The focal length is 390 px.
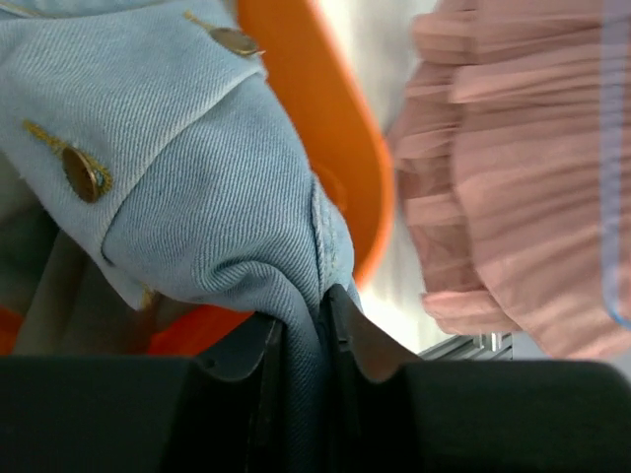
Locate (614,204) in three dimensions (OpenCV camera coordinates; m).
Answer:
(0.284, -0.034, 0.362)

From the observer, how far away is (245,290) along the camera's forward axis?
0.11 meters

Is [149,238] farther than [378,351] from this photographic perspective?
Yes

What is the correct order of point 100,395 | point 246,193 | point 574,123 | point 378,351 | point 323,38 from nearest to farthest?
point 100,395
point 378,351
point 246,193
point 323,38
point 574,123

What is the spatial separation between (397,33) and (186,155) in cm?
55.9

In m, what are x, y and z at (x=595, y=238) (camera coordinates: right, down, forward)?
(0.269, -0.001, 0.366)

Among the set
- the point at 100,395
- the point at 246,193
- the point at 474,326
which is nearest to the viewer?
the point at 100,395

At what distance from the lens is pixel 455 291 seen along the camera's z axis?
0.44 meters

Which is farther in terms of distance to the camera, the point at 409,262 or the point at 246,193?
the point at 409,262

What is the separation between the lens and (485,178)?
16.48 inches

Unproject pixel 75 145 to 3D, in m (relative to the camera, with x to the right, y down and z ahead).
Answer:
(-0.073, -0.029, 0.114)

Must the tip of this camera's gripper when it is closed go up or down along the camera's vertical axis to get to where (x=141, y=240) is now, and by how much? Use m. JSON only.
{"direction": "up", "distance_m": 0.019}

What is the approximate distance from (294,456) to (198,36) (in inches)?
4.88

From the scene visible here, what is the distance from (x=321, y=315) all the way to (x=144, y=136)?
74 mm

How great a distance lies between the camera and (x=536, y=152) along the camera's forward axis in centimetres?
39.8

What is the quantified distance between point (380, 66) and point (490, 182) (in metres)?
0.24

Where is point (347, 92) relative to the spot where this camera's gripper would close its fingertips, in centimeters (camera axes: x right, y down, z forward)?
(2.3, -11.9, 10.9)

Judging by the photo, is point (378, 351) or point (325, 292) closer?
point (378, 351)

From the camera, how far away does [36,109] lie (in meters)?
0.11

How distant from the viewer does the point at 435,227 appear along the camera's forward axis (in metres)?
0.49

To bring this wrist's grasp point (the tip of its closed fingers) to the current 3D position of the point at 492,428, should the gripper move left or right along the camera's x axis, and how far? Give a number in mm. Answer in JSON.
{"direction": "right", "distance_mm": 16}

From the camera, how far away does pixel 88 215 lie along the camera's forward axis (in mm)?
117

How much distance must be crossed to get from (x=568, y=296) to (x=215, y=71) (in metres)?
0.39

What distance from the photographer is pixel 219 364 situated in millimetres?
72

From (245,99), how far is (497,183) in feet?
1.19

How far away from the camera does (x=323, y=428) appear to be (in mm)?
96

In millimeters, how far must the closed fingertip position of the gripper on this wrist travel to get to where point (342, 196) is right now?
161
